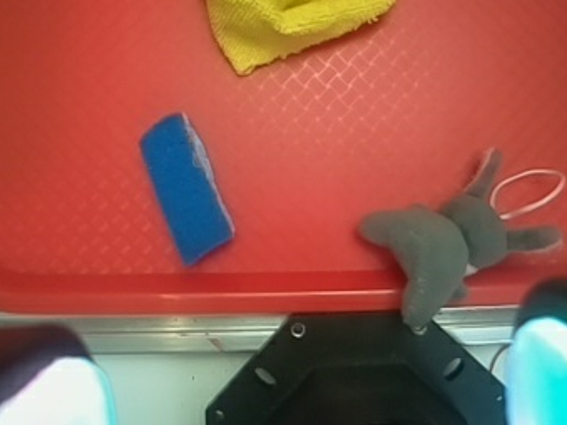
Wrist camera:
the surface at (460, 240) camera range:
25.3 centimetres
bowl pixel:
not visible
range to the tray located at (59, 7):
29.4 centimetres
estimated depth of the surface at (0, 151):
29.7 centimetres
